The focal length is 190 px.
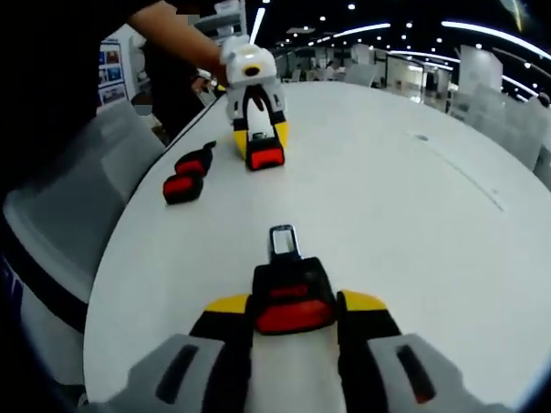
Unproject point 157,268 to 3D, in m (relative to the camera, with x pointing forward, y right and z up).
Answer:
(0.158, -0.118, -0.060)

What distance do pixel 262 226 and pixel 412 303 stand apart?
15.0 centimetres

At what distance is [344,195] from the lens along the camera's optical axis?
20.6 centimetres

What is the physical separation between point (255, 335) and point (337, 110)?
22.98 inches

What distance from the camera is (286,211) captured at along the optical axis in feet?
0.646

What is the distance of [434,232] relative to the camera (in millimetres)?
145

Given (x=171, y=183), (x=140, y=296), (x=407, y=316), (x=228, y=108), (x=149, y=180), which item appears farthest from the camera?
(x=149, y=180)

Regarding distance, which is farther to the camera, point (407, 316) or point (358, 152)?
point (358, 152)

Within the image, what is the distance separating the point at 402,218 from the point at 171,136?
1.411m

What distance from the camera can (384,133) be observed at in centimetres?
34.8

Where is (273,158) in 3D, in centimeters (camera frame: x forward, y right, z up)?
(25.6, -0.3, 6.5)

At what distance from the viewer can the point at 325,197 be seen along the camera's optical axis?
20.7 centimetres

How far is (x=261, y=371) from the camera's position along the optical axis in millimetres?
87

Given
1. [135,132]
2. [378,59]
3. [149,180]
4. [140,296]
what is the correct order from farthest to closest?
[378,59] → [135,132] → [149,180] → [140,296]

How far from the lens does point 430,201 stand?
17.9cm

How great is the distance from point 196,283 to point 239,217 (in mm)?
83

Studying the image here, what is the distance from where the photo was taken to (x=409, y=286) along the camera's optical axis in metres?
0.113

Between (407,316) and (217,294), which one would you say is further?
(217,294)

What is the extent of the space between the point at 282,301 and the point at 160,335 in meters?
0.108

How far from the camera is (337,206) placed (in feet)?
0.636

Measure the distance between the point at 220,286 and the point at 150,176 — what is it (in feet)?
0.988

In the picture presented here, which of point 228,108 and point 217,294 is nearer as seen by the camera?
point 217,294

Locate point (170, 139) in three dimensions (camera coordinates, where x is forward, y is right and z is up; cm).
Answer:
(116.6, -75.4, 47.2)
